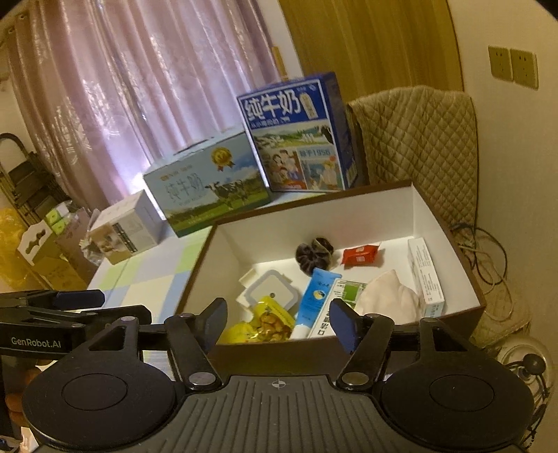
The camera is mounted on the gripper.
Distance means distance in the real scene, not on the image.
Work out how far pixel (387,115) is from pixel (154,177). 24.1 in
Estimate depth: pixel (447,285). 11.0 in
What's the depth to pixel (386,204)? 15.6 in
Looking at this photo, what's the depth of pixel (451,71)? 20.7 in
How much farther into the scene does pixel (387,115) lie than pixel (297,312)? 7.8 in
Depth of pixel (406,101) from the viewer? 22.2 in
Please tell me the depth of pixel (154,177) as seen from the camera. 22.5 in
